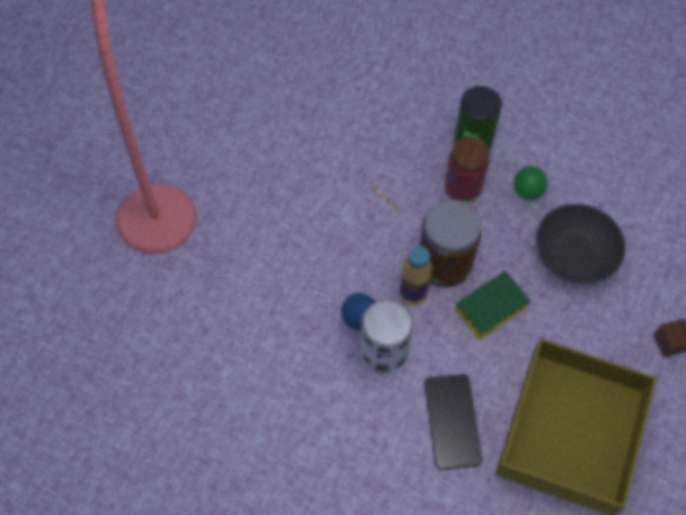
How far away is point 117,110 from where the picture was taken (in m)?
1.23

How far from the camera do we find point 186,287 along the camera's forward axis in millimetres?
1418

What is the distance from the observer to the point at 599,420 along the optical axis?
4.292ft

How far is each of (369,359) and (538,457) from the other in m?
0.29

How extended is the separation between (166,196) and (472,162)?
19.18 inches

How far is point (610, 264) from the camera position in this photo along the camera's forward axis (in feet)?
4.64

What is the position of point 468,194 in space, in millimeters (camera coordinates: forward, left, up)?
(1457, -202, 102)

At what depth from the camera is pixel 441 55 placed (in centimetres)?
163.3

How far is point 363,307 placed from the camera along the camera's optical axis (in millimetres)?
1339

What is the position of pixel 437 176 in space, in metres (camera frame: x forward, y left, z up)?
(1.514, -0.158, 0.134)

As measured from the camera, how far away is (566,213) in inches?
57.11

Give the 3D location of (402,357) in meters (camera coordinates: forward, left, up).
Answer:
(1.311, -0.087, -0.146)

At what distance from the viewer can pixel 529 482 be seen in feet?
4.09

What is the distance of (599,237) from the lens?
1447 millimetres
